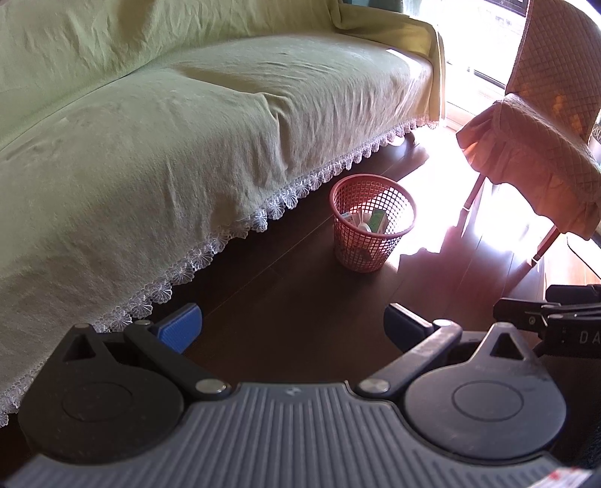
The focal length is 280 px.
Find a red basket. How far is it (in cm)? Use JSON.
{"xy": [361, 251], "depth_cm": 63.0}
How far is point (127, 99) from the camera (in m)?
0.47
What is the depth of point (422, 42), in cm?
87.6
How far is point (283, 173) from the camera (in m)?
0.58
